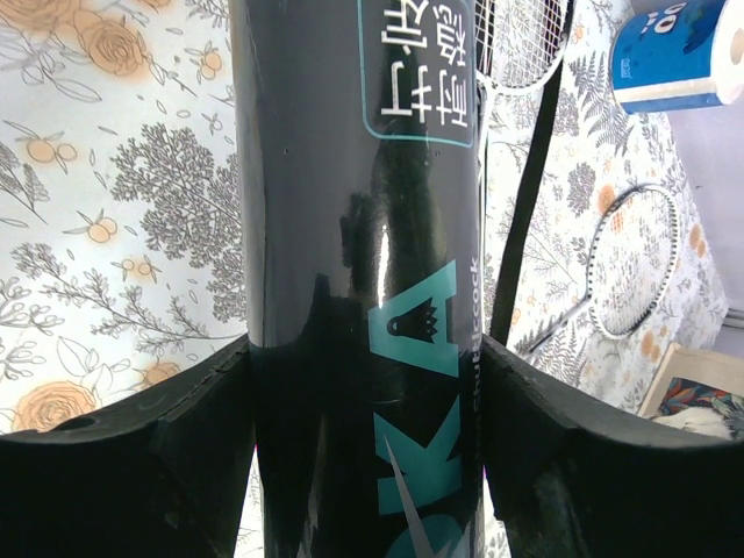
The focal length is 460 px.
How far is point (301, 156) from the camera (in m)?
0.098
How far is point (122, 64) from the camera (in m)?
0.242
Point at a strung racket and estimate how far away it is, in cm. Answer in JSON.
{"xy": [634, 250], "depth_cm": 60.7}
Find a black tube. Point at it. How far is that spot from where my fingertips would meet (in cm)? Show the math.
Where the fingertips would meet: pixel (367, 342), depth ≈ 14.9 cm
Black tube: pixel (360, 198), depth ≈ 9.7 cm
Forward = object depth - fingertip depth = 9.7 - 14.9 = -5.2 cm
Right of the fingertips ≈ -0.1 cm
Down from the fingertips ≈ -3.7 cm
Straight-line distance = √(forward² + right² + down²) = √((-5.2)² + (-0.1)² + (-3.7)²) = 6.4 cm
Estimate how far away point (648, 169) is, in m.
0.599
